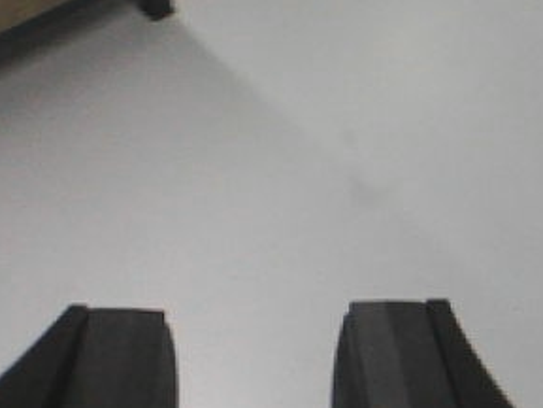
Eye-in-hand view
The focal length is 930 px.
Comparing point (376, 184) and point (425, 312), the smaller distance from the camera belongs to point (425, 312).
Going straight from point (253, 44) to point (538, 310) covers 0.63 meters.
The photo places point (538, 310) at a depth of 1.23 meters.
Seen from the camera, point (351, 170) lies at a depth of 1.37 meters.
